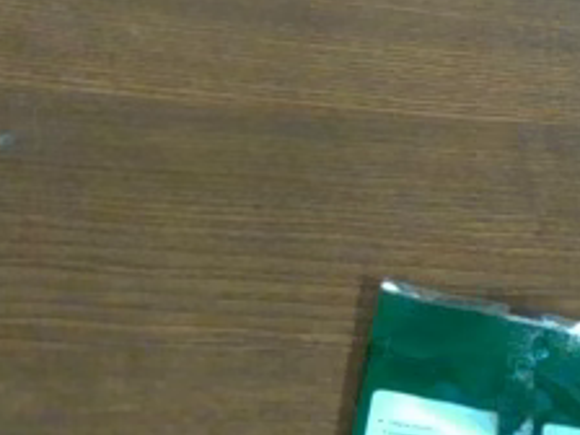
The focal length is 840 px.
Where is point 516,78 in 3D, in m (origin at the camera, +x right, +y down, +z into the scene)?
(0.105, -0.065, 0.380)

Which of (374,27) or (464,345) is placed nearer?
(464,345)

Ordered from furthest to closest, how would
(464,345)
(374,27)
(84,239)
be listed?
(374,27)
(84,239)
(464,345)

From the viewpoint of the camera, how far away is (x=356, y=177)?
1.205ft

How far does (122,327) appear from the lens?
0.351 m

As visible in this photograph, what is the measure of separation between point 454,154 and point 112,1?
0.532 feet

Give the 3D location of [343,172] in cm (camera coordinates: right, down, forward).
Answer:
(2.4, -2.0, 36.8)

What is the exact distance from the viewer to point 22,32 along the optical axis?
38.9 cm

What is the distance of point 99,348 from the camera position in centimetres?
34.9

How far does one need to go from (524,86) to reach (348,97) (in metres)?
0.081

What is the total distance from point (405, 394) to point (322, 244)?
0.072 m

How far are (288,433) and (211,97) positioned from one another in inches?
5.77

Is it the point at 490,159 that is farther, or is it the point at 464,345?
the point at 490,159

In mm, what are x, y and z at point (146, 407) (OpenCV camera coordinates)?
(-53, 74, 342)

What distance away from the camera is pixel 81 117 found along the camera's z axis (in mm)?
377

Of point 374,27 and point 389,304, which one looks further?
point 374,27

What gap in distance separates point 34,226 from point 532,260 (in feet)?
0.669

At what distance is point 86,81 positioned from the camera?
1.252ft

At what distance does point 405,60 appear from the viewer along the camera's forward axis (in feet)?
1.257

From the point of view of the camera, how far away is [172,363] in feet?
1.138

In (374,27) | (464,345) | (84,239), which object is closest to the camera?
(464,345)

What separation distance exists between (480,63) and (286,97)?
0.295 ft

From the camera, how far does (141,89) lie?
1.249ft
